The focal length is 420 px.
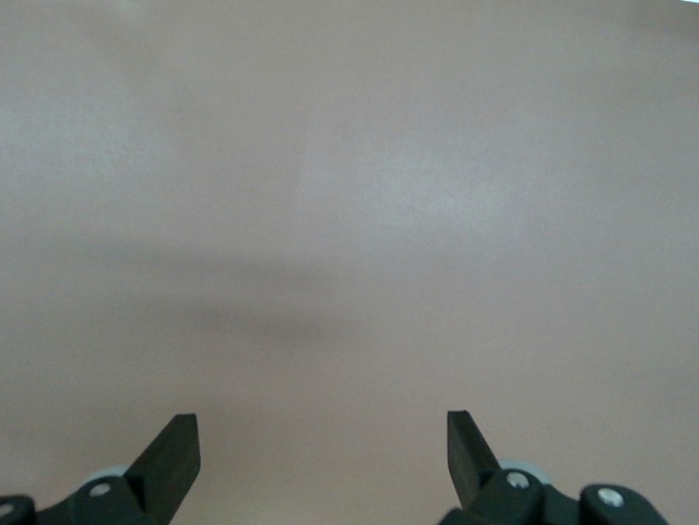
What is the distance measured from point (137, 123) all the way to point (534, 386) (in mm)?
708

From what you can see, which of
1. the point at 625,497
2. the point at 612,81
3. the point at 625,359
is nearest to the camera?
the point at 625,497

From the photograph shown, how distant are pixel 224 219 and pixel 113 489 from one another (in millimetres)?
550

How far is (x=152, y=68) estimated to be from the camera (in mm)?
604

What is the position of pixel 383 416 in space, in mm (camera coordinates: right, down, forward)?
(49, 233, 647)

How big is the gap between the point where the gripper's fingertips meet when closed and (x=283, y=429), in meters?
0.537

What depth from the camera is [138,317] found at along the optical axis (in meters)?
0.643

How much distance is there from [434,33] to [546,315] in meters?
0.436

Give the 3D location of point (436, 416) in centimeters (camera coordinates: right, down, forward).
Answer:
(12.9, 23.2, 64.5)

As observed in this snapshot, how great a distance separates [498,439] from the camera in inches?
25.43

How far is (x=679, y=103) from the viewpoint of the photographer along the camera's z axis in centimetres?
58.6

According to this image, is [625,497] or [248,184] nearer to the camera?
[625,497]

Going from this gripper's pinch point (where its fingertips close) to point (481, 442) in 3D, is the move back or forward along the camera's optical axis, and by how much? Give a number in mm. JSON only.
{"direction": "back", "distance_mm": 40}

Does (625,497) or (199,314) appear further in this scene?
(199,314)

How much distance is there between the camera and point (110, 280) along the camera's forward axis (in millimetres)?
638

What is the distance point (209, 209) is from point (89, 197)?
7.21 inches

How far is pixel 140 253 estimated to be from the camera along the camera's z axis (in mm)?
633

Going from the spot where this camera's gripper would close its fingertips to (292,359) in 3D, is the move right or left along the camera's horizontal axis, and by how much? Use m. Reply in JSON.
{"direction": "left", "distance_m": 0.081}

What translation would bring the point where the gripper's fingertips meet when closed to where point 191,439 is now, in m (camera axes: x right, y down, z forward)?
(-0.046, 0.002, -0.014)

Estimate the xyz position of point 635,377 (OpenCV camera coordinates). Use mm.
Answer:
(426, 171, 630)

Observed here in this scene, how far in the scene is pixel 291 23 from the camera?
1.941ft

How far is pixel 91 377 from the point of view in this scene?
654 millimetres

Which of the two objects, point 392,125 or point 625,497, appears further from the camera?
point 392,125

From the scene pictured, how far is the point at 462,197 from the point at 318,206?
0.687ft

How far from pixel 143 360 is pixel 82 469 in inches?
8.35

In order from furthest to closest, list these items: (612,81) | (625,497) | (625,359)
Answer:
(625,359) > (612,81) > (625,497)

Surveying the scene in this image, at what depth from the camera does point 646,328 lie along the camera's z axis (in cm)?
62.1
